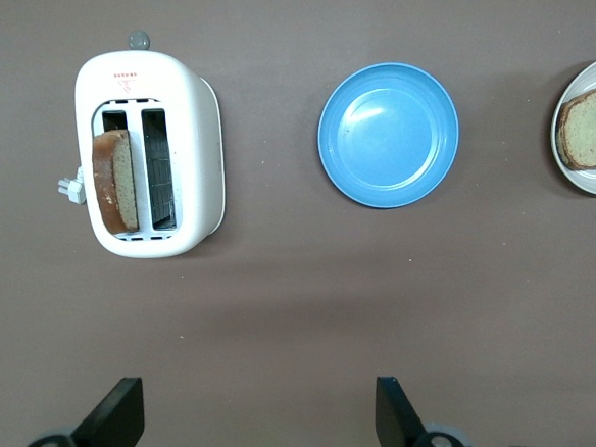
pre-approach TCP alignment for the bread slice at (111, 147) = Left by 6 inches; up by 5 inches
measured depth of the bread slice at (111, 147) = 15 inches
